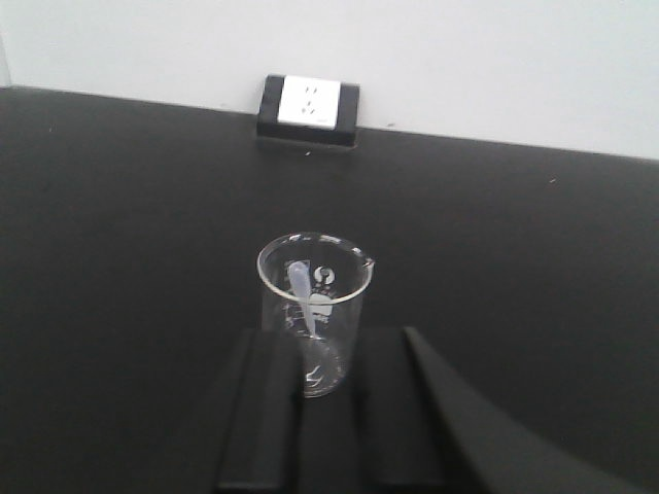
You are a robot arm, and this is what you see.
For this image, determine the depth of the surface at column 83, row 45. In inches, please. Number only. 31
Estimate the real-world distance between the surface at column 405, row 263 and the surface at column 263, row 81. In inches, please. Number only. 17
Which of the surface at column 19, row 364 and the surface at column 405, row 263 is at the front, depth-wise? surface at column 19, row 364
